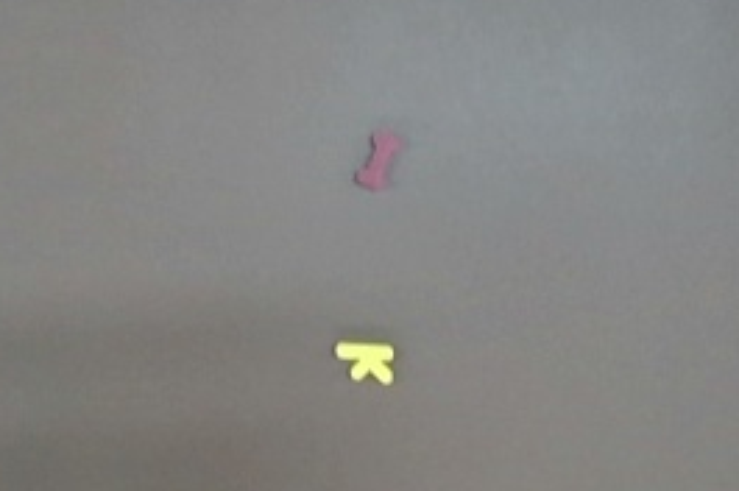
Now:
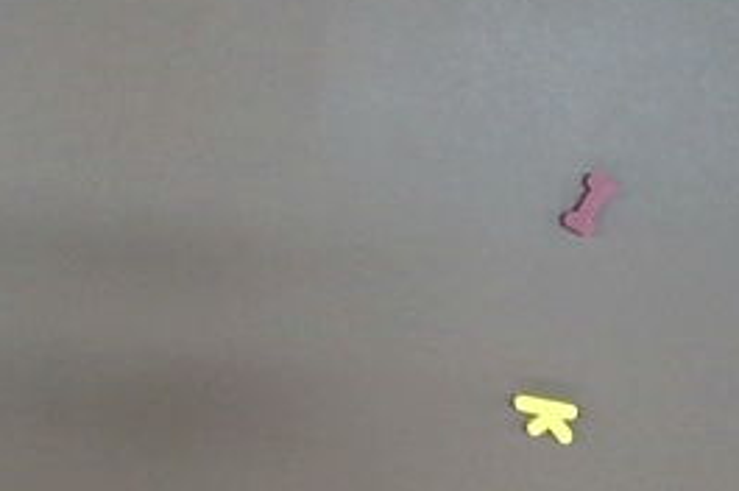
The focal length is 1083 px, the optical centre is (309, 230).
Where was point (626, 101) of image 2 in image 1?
[399, 64]
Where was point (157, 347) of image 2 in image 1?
[5, 343]
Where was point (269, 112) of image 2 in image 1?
[79, 115]
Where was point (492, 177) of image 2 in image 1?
[288, 148]
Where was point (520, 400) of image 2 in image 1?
[341, 347]
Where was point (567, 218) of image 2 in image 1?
[360, 177]
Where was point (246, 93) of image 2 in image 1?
[56, 99]
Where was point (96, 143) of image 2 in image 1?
out of view
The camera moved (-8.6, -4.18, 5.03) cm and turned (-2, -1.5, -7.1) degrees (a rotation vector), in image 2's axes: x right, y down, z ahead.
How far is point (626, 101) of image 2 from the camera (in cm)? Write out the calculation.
Same point in image 1: (399, 64)
Lens distortion: small
With the camera's turn undone = (399, 64) rotated by (2, 1.5, 7.1) degrees = (451, 39)
Parallax in x = 451 − 626 = -175 px
Pixels from centre = 451 − 309 = 142 px
Depth = (focal length × move right − pixels from centre × move ahead) / parallax = (1083 × (-8.6) − 142 × 5.03) / (-175) = (-9313.8 − 714.26) / (-175) = -10028.06 / (-175) = 57.3 cm
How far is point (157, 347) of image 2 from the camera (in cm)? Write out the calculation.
Same point in image 1: (5, 343)
Lens distortion: small
With the camera's turn undone = (5, 343) rotated by (2, 1.5, 7.1) degrees = (27, 268)
Parallax in x = 27 − 157 = -130 px
Pixels from centre = 27 − 309 = -282 px
Depth = (focal length × move right − pixels from centre × move ahead) / parallax = (1083 × (-8.6) − (-282) × 5.03) / (-130) = (-9313.8 − (-1418.46)) / (-130) = -7895.34 / (-130) = 60.7 cm
